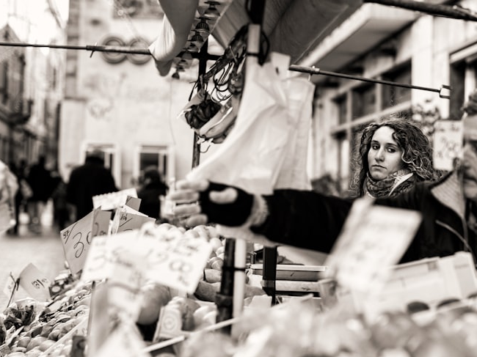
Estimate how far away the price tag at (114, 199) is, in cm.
343.0
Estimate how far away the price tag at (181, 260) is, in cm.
191.6
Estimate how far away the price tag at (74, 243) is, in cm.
321.1
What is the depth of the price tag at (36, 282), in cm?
391.0
